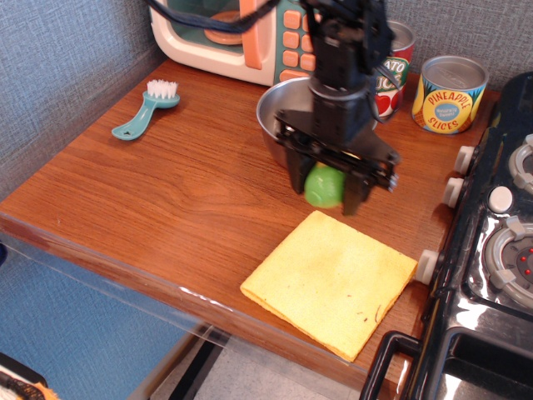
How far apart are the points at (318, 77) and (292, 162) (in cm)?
8.1
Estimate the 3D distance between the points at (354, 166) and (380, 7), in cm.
11.7
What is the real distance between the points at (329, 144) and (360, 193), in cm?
4.4
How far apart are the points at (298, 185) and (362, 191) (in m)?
0.061
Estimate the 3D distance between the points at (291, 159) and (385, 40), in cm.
11.7
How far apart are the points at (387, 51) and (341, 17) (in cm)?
5.6
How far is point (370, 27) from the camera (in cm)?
29.6
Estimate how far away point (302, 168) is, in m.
0.403
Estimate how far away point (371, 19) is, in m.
0.292
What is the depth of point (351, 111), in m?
0.343
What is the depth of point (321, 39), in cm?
31.6
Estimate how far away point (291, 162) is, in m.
0.398
